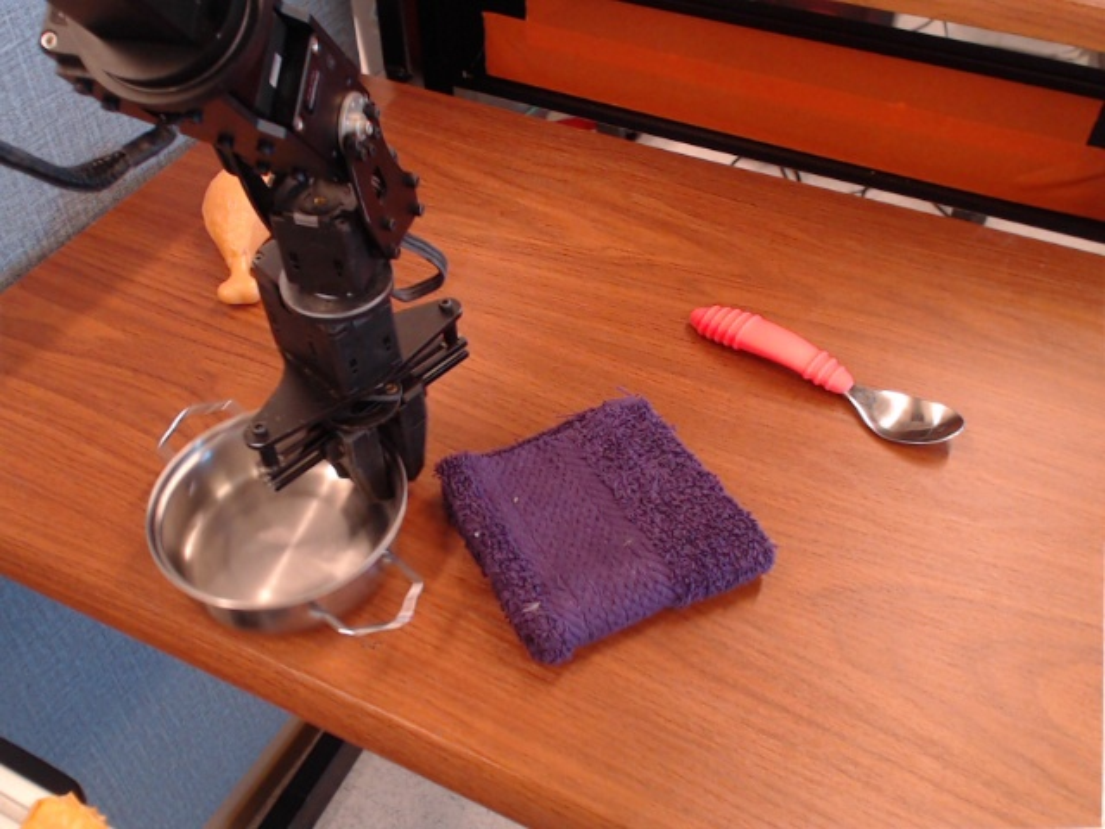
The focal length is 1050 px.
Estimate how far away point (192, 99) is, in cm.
24.7
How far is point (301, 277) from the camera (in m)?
0.360
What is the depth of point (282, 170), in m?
0.320
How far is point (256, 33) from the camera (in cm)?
24.5
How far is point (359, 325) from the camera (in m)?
0.376
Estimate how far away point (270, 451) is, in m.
0.387
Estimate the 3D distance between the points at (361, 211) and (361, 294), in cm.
3.6
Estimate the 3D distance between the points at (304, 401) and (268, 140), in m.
0.127
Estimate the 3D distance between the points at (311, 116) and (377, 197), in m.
0.048
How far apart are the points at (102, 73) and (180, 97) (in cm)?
2.1
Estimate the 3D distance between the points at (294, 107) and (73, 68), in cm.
5.5
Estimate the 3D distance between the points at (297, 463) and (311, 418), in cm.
2.3
